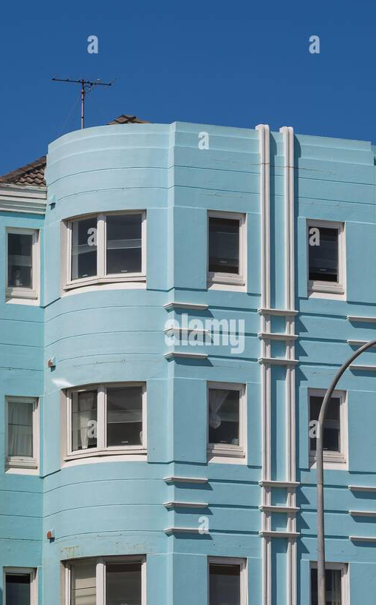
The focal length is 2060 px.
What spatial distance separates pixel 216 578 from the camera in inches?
1729

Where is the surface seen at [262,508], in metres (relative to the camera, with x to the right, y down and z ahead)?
(1.61, 4.44, 44.31)

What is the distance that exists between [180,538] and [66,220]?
7.66 m

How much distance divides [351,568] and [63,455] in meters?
6.79

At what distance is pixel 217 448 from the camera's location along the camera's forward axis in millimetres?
44605

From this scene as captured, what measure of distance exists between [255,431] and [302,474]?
144 cm

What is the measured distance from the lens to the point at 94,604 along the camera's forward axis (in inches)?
1720

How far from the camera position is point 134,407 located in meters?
44.5

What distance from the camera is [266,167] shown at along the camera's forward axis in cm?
4608

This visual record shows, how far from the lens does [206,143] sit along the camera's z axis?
45.7m

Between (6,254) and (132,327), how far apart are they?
4.05m

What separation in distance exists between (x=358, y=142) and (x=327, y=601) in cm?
1056

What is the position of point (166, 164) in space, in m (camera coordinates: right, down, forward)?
(-0.47, -3.03, 45.44)

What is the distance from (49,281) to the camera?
1825 inches

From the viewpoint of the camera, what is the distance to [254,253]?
150 feet

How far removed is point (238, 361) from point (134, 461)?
10.6 feet

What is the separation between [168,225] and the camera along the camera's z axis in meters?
45.1

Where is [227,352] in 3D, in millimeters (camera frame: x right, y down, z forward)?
(855, 1089, 44920)
